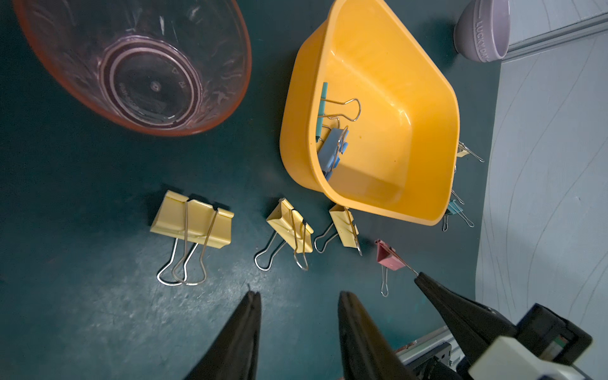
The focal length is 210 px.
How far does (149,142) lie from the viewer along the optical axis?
0.145 meters

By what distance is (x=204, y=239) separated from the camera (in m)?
0.151

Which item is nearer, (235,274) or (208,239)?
(208,239)

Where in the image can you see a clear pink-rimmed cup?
(141, 62)

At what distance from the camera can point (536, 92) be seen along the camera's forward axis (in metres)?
0.565

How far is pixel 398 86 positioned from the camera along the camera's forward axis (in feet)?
0.895

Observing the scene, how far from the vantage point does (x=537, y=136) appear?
0.553m

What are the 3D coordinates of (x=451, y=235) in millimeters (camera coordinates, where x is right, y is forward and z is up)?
(323, 455, -103)

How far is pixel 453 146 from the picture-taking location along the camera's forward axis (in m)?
0.278

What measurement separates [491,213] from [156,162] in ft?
2.581

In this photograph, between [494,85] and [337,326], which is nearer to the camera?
[337,326]

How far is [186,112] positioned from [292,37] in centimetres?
12.2

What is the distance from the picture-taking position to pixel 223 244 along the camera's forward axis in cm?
16.0

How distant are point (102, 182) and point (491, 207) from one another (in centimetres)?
81.4

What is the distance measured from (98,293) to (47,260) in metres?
0.032

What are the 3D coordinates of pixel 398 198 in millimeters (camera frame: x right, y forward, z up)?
(142, 308, -19)

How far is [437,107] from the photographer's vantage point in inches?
11.19

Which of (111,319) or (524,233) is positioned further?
(524,233)
